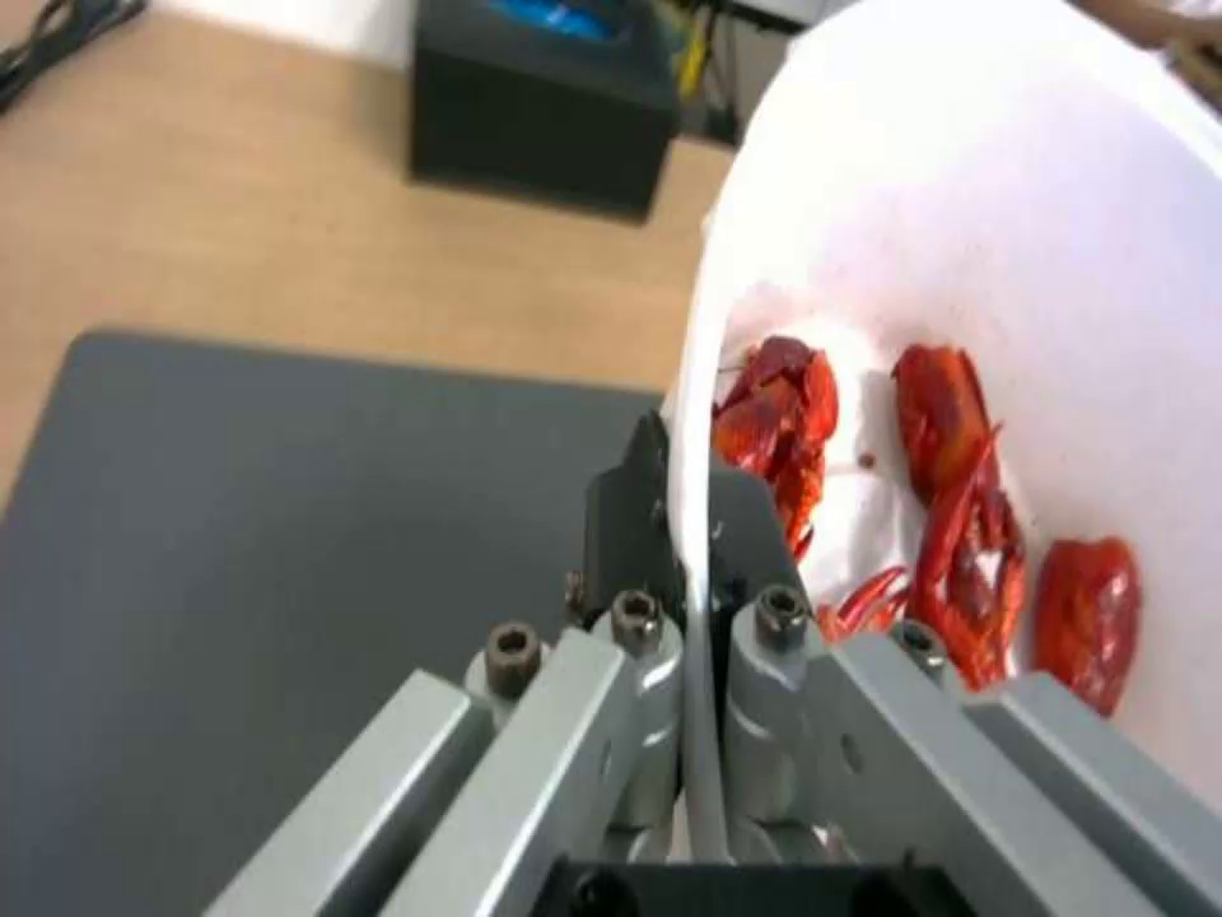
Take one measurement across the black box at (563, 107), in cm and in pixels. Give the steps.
Physical span ≈ 19.9 cm
Opposite edges: (411, 105), (677, 110)
Apparent span = sqrt((677 - 411)^2 + (110 - 105)^2) = 266 px
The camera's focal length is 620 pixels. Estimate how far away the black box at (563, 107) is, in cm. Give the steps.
Distance = focal length * physical span / apparent span = 620 * 19.9 / 266 = 46.4 cm
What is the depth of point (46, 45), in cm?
43.9
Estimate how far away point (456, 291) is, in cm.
44.9
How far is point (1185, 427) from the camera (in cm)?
19.2
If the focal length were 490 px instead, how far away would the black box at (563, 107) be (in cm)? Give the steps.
Distance = focal length * physical span / apparent span = 490 * 19.9 / 266 = 36.7 cm
